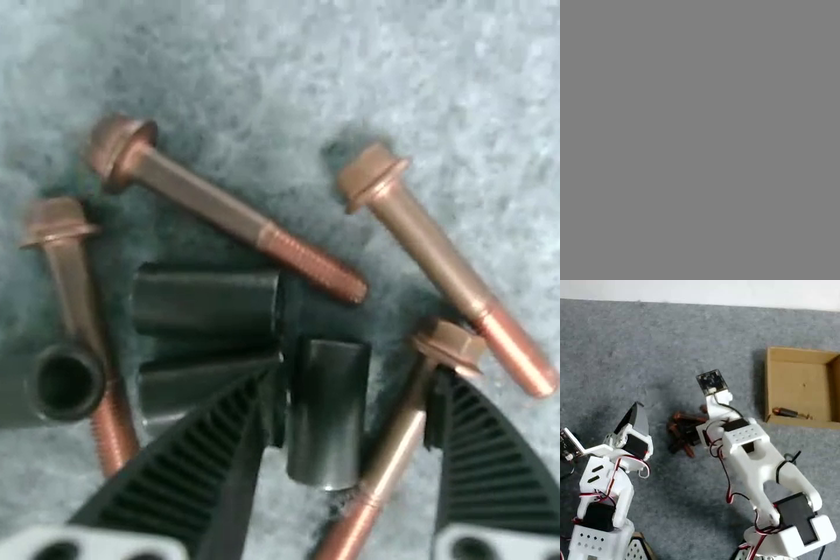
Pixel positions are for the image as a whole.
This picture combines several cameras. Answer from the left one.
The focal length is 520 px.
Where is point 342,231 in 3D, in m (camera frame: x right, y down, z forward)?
(0.015, -0.012, 0.129)

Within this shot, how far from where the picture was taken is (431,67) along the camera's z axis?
0.409 ft

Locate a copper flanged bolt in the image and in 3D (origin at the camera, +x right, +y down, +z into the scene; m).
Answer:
(394,457), at (0.028, 0.043, 0.125)

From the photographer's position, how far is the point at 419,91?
0.410ft

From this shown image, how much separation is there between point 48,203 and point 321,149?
0.06 meters

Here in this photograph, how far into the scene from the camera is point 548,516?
78 mm

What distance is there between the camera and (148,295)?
0.12 meters

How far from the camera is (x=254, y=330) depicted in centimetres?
12.0

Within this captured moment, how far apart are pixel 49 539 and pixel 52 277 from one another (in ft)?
0.23

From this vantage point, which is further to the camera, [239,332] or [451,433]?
[239,332]

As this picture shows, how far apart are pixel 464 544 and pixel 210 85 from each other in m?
0.11

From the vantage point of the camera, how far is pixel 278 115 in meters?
0.13

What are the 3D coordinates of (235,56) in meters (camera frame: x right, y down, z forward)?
(-0.011, -0.054, 0.129)

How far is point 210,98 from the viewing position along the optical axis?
0.13 meters

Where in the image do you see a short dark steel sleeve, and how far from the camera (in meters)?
(326, 421), 0.121 meters

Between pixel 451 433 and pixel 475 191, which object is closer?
pixel 451 433

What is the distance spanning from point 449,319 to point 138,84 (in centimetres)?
9.5

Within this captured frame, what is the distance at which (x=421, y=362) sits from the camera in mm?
126

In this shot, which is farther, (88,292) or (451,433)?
(88,292)
